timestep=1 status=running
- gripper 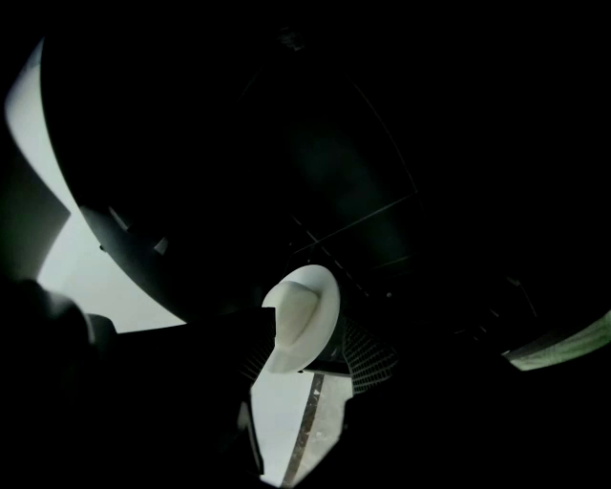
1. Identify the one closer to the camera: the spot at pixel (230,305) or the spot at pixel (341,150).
The spot at pixel (230,305)
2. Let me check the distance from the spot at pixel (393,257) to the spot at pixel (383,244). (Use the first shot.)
6.1 centimeters
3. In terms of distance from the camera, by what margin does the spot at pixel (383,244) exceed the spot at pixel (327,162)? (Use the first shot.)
9.4 centimeters
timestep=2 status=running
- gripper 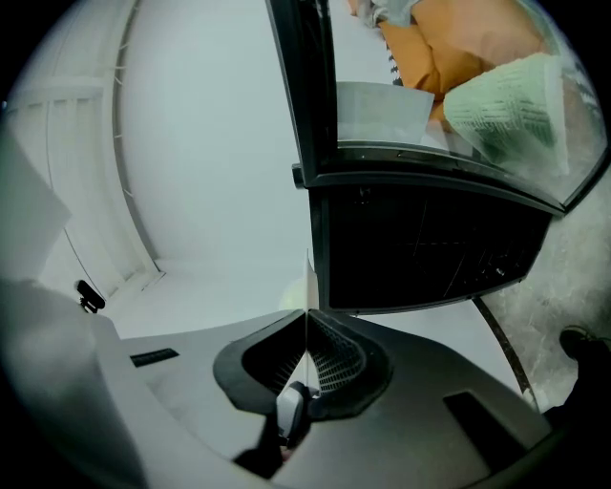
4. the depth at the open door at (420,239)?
54.6 centimeters
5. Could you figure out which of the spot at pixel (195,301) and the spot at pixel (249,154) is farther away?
The spot at pixel (195,301)
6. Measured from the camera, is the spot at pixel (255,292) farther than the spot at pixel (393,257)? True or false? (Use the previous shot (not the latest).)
False
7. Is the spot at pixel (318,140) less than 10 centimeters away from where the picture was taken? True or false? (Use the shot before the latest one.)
False
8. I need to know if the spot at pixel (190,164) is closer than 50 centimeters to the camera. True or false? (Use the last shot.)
False
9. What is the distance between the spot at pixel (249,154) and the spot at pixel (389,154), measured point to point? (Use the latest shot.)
69.4 centimeters
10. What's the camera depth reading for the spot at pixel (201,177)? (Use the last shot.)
69.2 centimeters
